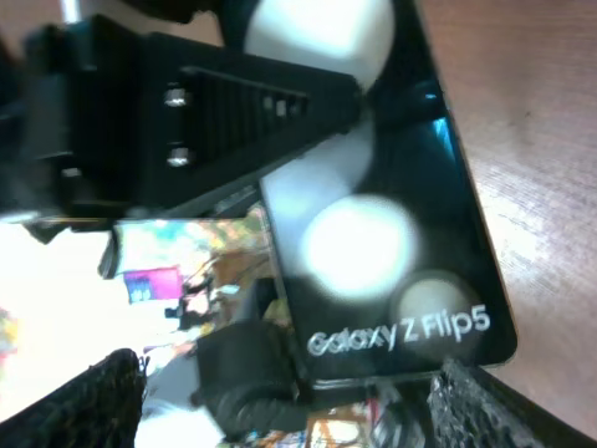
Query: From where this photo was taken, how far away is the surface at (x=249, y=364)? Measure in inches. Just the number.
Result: 12.4
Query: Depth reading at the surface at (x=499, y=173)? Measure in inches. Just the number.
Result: 9.2
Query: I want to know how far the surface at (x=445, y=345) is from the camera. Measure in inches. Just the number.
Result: 4.7
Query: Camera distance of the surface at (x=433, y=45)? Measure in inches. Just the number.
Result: 10.9
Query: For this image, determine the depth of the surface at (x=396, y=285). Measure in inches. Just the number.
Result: 4.9
